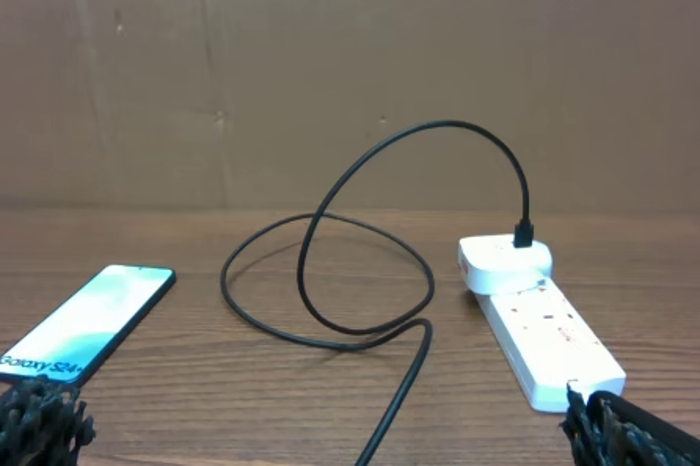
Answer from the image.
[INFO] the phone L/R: left
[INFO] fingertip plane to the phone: 0.250 m
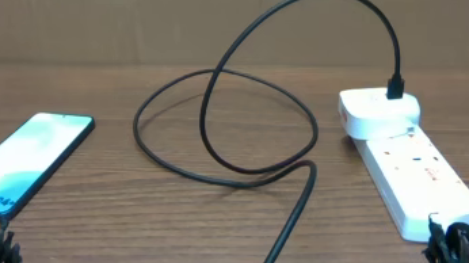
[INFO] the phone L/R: left
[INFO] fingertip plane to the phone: 0.250 m
